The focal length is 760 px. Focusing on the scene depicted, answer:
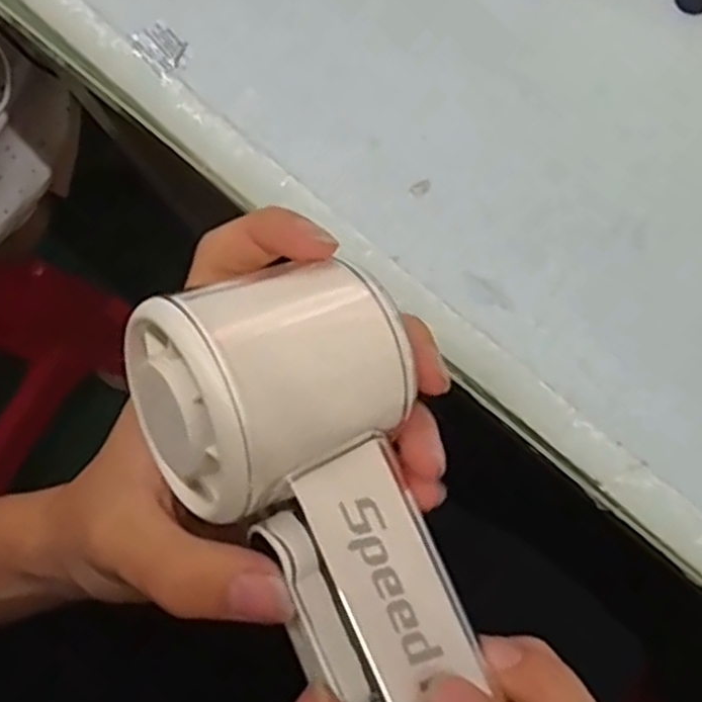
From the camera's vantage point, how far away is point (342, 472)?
19.0cm

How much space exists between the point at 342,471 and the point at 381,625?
0.121ft

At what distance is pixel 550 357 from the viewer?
0.897 ft

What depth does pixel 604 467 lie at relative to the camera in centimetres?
26.8

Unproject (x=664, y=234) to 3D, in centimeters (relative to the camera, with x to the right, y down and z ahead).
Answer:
(11.6, -4.3, 28.1)

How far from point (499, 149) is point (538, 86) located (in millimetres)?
32

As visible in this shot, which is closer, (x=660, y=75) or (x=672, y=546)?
(x=672, y=546)

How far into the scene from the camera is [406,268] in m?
0.283

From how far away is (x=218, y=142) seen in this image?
0.966ft

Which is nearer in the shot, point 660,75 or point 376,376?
point 376,376

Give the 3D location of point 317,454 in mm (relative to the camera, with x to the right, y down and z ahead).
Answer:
(-8, 25, 186)

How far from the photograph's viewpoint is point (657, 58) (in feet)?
0.969

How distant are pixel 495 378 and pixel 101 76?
0.654 ft

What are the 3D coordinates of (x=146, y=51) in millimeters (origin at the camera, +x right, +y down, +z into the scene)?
(-81, -119, 299)

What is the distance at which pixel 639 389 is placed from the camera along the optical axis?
10.70 inches

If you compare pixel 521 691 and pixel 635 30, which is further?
pixel 635 30

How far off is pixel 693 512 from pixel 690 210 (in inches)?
4.31

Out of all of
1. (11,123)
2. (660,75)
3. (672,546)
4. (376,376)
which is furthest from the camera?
(11,123)

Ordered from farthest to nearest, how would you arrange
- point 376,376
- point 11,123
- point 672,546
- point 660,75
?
point 11,123 > point 660,75 > point 672,546 > point 376,376

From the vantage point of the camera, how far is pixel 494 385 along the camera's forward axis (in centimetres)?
27.5

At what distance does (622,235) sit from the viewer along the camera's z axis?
28.1 centimetres

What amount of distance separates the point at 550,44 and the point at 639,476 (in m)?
0.170
